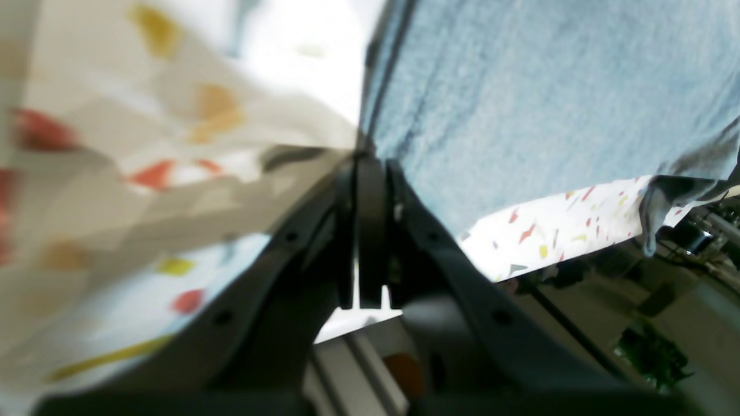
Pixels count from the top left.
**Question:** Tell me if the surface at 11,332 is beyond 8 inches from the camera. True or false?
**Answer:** false

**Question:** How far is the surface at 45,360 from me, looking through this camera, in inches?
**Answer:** 3.6 inches

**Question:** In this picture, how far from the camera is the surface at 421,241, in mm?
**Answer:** 85 millimeters

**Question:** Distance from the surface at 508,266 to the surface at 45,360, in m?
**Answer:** 0.236 meters

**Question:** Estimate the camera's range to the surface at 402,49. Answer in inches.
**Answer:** 4.4 inches

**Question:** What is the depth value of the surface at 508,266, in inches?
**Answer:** 9.5 inches

